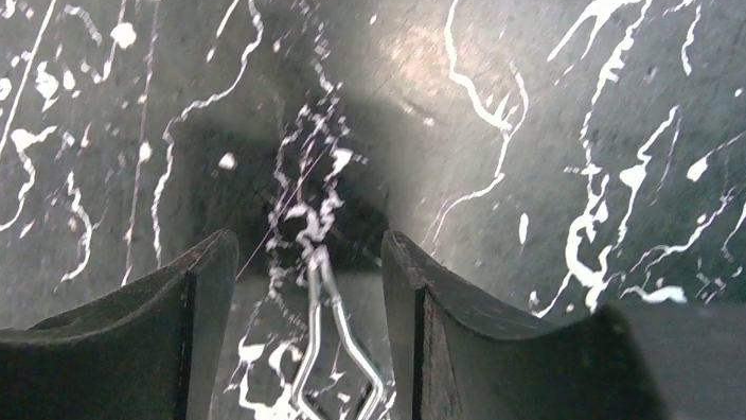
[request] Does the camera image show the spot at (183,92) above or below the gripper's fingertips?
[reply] above
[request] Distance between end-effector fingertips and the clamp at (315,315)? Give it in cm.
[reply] 3.4
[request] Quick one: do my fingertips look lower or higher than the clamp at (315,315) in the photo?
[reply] higher
